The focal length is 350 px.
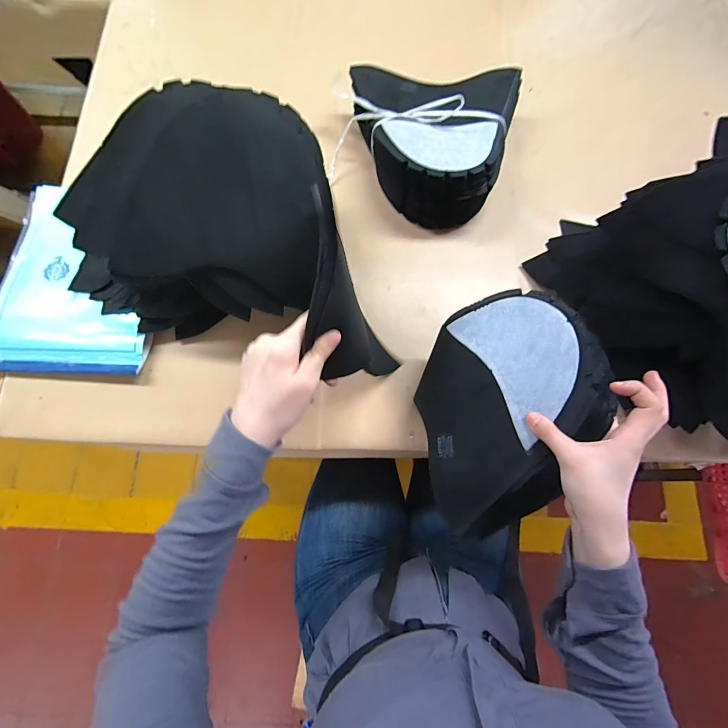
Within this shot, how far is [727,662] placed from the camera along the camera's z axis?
3.928 feet

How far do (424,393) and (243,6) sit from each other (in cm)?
77.8

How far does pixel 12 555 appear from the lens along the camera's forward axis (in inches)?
42.24

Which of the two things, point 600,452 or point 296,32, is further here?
point 296,32

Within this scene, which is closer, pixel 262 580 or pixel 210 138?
pixel 210 138

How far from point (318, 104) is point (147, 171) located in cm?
37.2

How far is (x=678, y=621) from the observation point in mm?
1278

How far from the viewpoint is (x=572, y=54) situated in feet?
2.092

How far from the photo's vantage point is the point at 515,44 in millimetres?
648

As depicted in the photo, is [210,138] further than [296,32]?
No

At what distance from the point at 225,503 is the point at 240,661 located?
1.161m

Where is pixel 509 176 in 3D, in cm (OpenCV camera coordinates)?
(23.8, -30.7, 57.8)

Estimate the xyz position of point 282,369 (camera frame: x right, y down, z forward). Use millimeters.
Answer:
(-66, 4, 289)

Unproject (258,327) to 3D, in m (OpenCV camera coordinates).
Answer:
(-0.161, -0.056, 0.542)

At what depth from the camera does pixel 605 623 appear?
1.037ft

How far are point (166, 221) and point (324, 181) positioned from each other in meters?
0.189

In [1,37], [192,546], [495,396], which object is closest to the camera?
[192,546]

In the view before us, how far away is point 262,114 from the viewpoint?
0.397 meters

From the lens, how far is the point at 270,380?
0.943 ft

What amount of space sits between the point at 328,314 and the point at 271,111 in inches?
10.71

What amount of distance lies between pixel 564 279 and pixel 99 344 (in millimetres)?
649

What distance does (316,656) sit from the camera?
423 mm

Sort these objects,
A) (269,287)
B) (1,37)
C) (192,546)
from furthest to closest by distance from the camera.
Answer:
(1,37) → (269,287) → (192,546)
